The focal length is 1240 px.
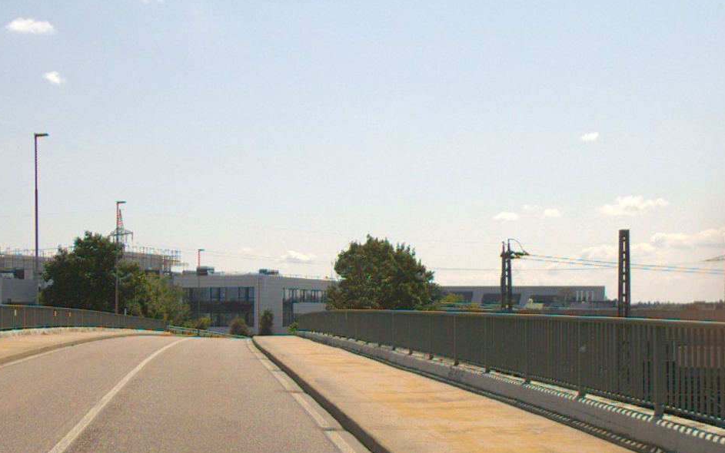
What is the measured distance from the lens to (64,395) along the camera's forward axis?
732 inches

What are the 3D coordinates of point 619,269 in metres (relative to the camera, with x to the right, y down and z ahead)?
(11.27, 1.82, 55.77)

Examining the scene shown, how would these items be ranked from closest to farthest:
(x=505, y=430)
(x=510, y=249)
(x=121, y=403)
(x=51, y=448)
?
(x=51, y=448) < (x=505, y=430) < (x=121, y=403) < (x=510, y=249)

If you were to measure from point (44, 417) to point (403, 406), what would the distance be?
14.9 ft

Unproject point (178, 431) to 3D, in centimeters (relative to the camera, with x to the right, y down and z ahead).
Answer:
(-206, 221, 1378)

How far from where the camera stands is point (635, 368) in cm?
1318

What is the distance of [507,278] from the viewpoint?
73546 millimetres

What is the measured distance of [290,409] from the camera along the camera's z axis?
17.1 m

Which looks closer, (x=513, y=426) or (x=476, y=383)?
(x=513, y=426)

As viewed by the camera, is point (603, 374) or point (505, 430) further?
point (603, 374)

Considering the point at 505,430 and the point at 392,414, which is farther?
the point at 392,414

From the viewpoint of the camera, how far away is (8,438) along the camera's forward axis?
12913 millimetres

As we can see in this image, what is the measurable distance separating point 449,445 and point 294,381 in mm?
10834

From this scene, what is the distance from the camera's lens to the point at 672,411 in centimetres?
1232

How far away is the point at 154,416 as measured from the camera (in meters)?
15.6

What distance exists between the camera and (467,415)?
14728 millimetres

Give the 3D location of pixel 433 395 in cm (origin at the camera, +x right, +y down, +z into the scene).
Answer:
(101, 231, 1783)

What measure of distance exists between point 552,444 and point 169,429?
4.61 meters

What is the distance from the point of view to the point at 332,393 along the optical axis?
1835 centimetres

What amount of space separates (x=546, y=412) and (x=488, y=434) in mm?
2114

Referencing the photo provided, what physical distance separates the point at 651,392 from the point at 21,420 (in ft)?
23.9

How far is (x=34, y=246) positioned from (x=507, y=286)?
30156 mm

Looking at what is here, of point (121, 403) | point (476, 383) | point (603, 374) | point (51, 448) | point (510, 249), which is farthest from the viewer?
point (510, 249)
